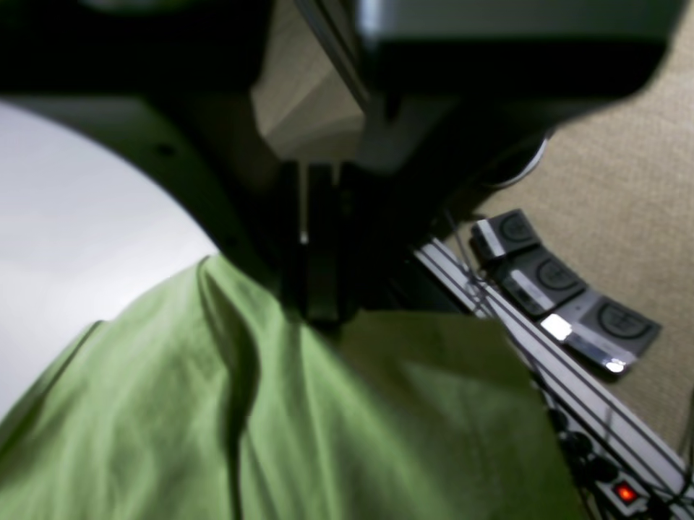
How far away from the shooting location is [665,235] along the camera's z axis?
773 mm

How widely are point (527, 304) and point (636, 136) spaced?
0.422 metres

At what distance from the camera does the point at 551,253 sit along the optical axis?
0.823 meters

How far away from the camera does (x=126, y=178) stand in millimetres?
237

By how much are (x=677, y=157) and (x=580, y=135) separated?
177mm

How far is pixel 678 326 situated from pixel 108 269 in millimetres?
860

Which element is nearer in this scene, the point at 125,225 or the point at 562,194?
the point at 125,225

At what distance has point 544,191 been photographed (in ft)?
2.947

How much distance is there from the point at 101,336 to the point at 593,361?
778 mm

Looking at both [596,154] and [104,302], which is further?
[596,154]

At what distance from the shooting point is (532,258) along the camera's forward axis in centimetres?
83.0

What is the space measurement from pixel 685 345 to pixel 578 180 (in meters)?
0.363

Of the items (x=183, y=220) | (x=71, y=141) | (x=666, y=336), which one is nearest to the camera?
(x=183, y=220)

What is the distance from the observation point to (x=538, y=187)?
909 millimetres

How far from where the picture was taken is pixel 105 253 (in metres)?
0.213

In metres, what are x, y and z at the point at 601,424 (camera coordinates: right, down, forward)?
(0.404, 0.263, 0.670)

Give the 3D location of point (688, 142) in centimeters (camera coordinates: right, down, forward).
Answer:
(65.4, -22.6, 81.4)

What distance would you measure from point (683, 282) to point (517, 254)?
259 mm

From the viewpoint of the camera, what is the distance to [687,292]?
2.384ft

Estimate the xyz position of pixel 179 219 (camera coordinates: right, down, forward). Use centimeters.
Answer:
(-8.7, -2.1, 19.4)

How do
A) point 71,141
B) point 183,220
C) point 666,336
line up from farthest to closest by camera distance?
point 666,336 → point 71,141 → point 183,220

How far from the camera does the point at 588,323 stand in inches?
29.17

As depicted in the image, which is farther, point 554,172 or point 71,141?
point 554,172
